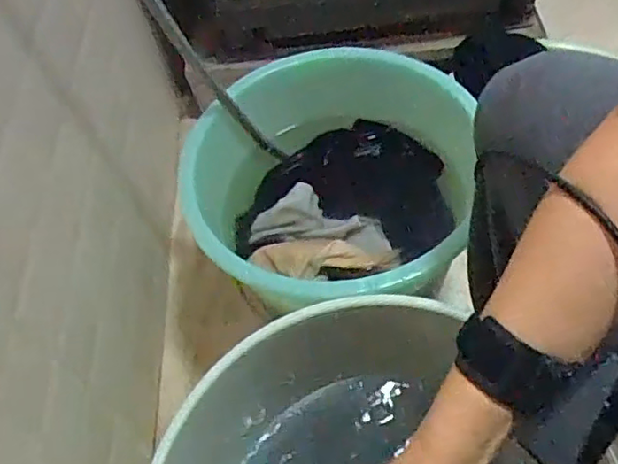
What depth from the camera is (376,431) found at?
1.906ft

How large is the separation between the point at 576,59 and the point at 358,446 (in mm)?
388

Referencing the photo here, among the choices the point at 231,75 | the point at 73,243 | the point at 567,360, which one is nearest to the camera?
the point at 567,360

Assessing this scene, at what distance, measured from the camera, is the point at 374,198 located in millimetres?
790

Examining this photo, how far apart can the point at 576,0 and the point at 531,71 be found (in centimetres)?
102.5

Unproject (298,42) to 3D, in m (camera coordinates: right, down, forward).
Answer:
(-0.017, -0.328, 1.034)

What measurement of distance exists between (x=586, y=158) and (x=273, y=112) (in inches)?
19.82

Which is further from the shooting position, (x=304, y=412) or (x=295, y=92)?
(x=295, y=92)

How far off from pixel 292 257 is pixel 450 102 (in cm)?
27.4

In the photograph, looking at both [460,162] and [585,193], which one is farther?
[460,162]

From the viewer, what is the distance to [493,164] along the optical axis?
41.1cm

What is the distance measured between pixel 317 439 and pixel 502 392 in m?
0.285

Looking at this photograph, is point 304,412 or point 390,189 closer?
point 304,412

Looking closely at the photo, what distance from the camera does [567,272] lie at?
1.081 feet

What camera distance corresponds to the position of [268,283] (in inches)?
22.95

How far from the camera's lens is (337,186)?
781 mm

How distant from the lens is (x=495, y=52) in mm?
1035

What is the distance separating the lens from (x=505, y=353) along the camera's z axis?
34.1cm

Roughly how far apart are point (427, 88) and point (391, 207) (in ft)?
0.526

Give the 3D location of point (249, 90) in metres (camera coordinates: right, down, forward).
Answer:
(-0.074, -0.176, 0.750)

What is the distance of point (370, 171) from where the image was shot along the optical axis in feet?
2.557

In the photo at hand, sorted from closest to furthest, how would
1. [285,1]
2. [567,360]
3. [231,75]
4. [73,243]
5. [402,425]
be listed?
1. [567,360]
2. [402,425]
3. [73,243]
4. [285,1]
5. [231,75]

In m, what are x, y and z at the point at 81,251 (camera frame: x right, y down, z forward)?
(-0.258, 0.022, 0.709)
